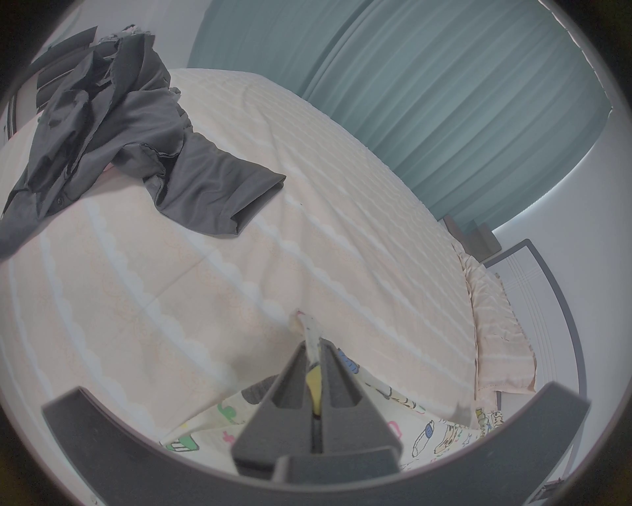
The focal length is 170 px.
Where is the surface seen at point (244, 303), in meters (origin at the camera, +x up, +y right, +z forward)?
(-0.049, -0.069, 0.155)

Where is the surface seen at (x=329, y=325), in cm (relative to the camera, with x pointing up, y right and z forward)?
(-8.5, 1.6, 19.0)

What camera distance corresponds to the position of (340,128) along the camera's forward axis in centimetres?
76.2

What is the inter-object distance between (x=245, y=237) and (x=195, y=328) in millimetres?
110

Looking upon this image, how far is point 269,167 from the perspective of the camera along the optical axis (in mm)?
276

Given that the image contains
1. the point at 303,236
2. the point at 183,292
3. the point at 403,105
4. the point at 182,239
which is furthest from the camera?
the point at 403,105

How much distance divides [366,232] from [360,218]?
0.116 ft

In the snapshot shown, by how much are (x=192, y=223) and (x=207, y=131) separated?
21.7 centimetres

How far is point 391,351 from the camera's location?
217mm

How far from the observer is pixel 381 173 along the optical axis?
26.21 inches

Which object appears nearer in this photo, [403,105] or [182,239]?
[182,239]

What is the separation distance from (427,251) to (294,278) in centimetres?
49.8

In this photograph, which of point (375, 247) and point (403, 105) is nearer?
point (375, 247)

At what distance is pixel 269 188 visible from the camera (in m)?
0.215

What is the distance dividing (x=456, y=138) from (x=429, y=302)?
1.156 metres

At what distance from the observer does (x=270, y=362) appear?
139 millimetres

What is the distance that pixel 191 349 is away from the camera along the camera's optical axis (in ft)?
0.363

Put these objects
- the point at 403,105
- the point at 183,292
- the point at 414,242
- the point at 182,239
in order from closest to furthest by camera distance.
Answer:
the point at 183,292
the point at 182,239
the point at 414,242
the point at 403,105

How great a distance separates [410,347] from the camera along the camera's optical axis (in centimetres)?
24.1

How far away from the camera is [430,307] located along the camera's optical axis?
0.334 meters

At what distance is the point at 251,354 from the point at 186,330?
2.40 inches

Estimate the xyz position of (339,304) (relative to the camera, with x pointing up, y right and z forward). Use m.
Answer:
(-0.067, 0.030, 0.212)

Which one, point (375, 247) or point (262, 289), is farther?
point (375, 247)
